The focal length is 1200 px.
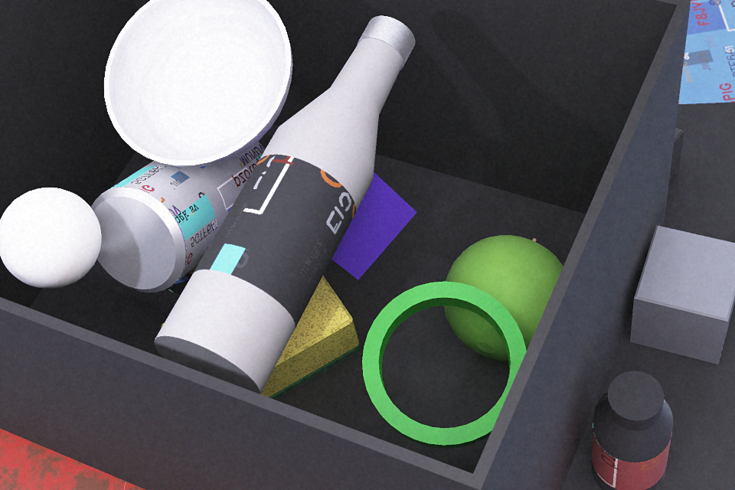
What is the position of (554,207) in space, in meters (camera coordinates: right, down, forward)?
(0.131, -0.026, 0.844)

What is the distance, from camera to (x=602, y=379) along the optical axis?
2.482 feet

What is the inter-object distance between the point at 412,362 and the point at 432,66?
0.19 metres

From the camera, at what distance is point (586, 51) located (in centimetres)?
70.4

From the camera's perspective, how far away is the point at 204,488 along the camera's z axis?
2.307 feet

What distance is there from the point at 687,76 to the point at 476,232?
0.94 m

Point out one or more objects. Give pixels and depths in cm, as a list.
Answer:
- can (167,218): 67.4 cm

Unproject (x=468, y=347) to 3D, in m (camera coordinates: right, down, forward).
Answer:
(0.067, 0.067, 0.792)

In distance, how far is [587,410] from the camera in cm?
73.7

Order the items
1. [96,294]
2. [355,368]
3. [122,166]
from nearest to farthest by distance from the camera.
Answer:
[355,368] < [96,294] < [122,166]

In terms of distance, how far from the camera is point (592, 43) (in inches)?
27.40

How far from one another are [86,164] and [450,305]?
0.31 meters

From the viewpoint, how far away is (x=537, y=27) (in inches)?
27.80

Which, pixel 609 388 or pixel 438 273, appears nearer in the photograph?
pixel 609 388

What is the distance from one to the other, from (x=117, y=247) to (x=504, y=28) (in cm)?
26.3

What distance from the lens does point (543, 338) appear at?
542 mm

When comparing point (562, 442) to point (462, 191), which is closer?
point (562, 442)

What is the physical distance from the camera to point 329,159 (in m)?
0.63
